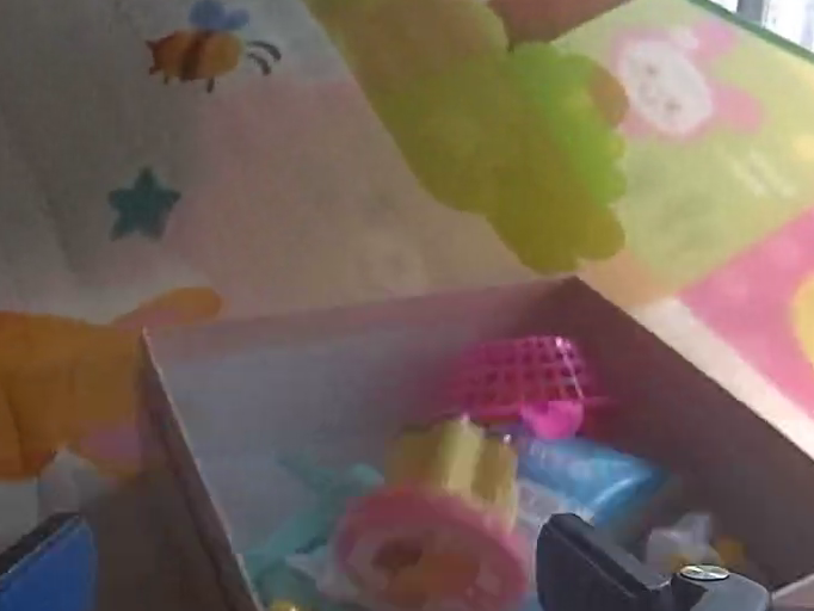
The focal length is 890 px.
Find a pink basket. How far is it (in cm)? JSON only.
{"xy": [536, 381], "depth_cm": 34.4}
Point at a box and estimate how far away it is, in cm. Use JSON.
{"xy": [238, 397], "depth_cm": 35.5}
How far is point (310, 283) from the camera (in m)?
0.517
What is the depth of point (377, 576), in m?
0.261
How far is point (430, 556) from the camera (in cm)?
25.5
